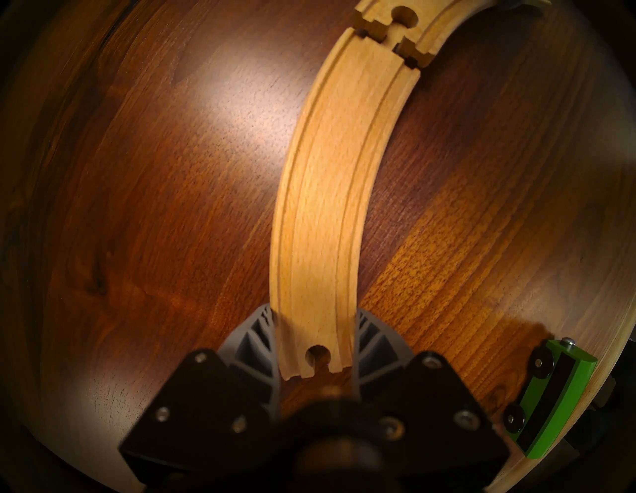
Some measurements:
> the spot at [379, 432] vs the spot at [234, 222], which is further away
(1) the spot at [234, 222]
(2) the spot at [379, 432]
1
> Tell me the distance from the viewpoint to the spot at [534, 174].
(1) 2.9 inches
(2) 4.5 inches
2
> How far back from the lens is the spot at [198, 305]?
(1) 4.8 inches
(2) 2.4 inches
1
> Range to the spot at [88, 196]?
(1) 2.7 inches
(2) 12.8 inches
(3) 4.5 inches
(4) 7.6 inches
3
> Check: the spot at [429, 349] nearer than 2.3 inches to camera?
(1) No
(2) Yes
1
